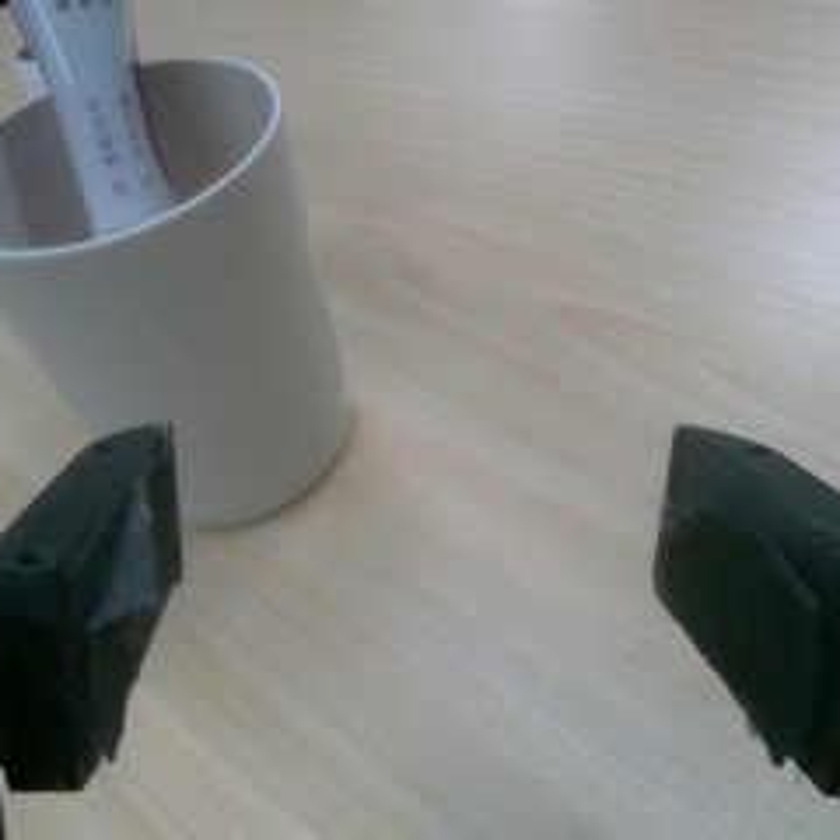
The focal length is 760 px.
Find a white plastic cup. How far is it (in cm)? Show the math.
Position in the image: (148, 316)
Edges: (16, 333), (313, 265)
Apparent size = √((313 − 16)² + (333 − 265)²) = 305 px
Physical size ≈ 6.6 cm
Depth = focal length × physical size / apparent size = 760 × 6.6 / 305 = 16.4 cm
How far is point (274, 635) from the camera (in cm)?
18.7
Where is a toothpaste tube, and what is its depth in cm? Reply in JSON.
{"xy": [89, 106], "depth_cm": 15.5}
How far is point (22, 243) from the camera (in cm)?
18.6
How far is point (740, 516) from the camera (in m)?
0.082
